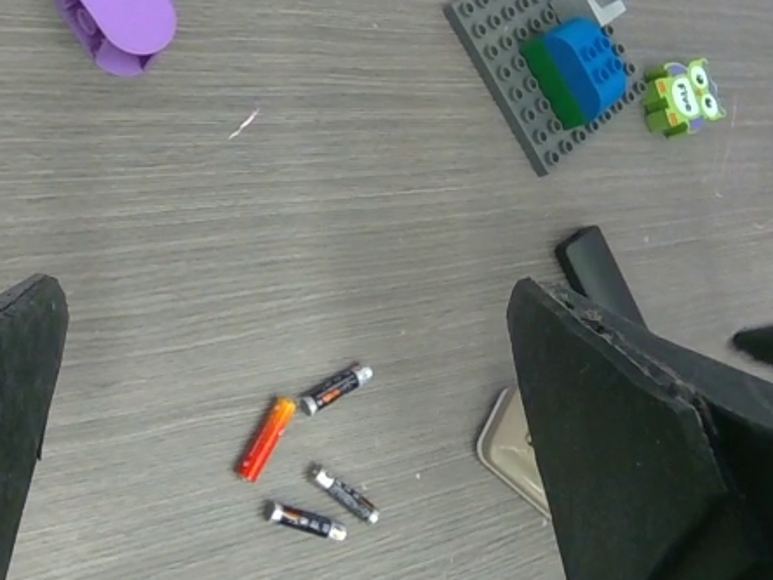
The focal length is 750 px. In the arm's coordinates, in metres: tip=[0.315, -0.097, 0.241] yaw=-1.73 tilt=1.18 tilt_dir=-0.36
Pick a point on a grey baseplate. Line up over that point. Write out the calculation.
Grey baseplate: pixel (500, 14)
Spot straight below the gripper: (83, 355)
Gap right in the picture ≈ 0.250 m
Gap up in the picture ≈ 0.229 m
Picture right, in the arm's axes = (cos(yaw), sin(yaw)) = (cos(-1.73), sin(-1.73)) = (-0.159, -0.987)
Picture up, in the arm's axes = (-sin(yaw), cos(yaw)) = (0.987, -0.159)
Move = gap right × picture right + gap up × picture up = 0.250 × (-0.159, -0.987) + 0.229 × (0.987, -0.159) = (0.186, -0.283) m
Goal = tip + move = (0.315, -0.097) + (0.186, -0.283) = (0.501, -0.380) m
Distance to move = √(0.186² + (-0.283)²) = 0.339 m
Lined up before moving (within 0.02 m)? 0.339 ≥ 0.02, so no
